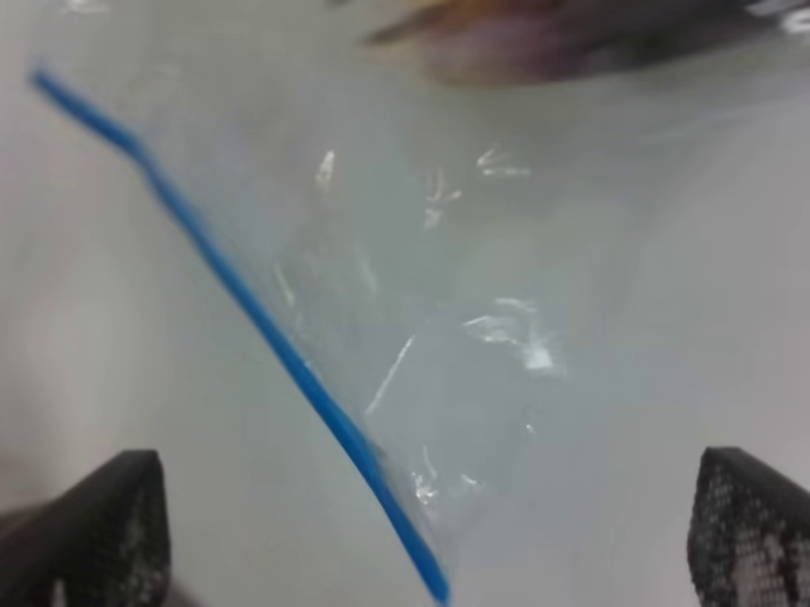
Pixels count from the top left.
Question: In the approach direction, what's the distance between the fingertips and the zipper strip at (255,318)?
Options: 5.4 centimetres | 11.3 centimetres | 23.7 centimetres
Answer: 23.7 centimetres

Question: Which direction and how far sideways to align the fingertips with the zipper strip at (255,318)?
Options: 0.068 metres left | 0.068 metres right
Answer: 0.068 metres left

